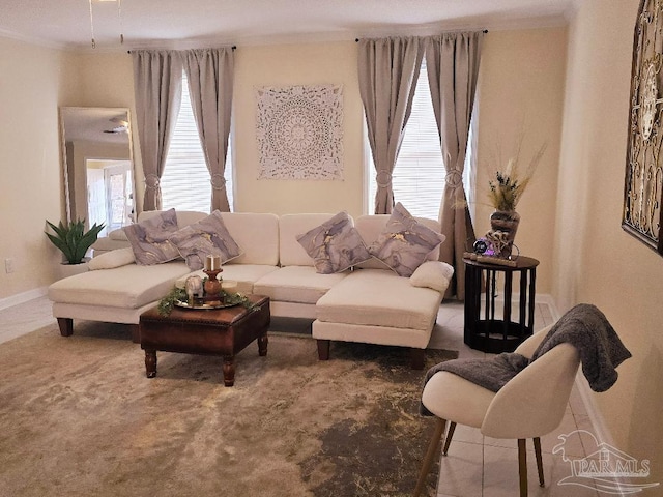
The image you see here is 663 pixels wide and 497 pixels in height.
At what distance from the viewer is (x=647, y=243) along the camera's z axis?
212 cm

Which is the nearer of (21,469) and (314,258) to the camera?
(21,469)

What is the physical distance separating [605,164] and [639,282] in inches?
41.2

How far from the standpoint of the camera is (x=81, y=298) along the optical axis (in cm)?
443

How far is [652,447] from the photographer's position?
209 centimetres

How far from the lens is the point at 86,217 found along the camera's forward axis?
6.24 m

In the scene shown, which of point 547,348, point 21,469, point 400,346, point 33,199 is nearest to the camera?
point 547,348

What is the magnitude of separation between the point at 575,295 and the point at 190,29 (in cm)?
396

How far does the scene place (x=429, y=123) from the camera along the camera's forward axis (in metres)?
5.60

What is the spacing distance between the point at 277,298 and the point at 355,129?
6.74 feet

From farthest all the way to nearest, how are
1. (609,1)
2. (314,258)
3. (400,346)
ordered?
(314,258)
(400,346)
(609,1)

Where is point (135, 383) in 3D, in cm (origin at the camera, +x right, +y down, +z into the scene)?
(-118, 81, 368)

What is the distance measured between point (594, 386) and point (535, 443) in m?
0.56

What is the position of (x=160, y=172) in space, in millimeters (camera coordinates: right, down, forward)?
(-1744, -774, 6238)

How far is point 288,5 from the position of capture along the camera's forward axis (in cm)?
466

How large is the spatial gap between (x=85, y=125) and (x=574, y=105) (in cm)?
460

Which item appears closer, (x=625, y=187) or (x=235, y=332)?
(x=625, y=187)

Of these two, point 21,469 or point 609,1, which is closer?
point 21,469

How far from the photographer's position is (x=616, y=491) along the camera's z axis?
2441 millimetres

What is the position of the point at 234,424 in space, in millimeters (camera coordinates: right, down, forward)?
(-494, 895, 3125)

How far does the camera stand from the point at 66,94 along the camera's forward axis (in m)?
6.24

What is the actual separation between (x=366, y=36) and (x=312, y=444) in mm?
3911

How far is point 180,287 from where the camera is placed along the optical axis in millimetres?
4547
